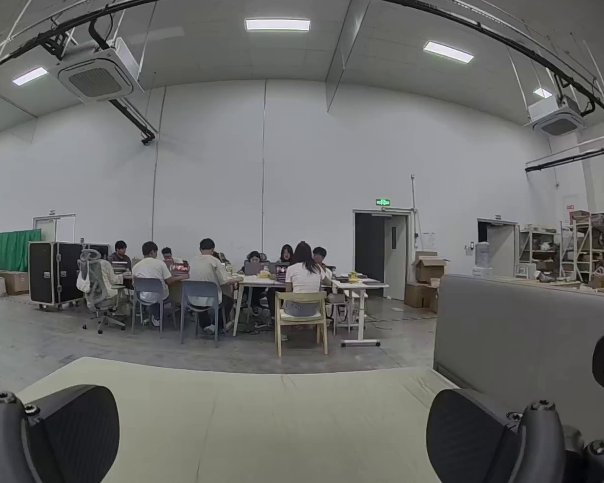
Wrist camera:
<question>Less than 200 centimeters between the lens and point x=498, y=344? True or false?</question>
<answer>true</answer>
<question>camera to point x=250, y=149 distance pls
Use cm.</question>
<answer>610.3 centimeters</answer>
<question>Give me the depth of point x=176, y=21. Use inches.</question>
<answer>150.1 inches</answer>
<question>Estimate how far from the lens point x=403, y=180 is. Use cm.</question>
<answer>653.2 centimeters</answer>
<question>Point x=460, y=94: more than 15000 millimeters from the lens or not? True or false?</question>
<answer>false</answer>
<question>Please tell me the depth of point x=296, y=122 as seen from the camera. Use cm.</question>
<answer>627.3 centimeters</answer>
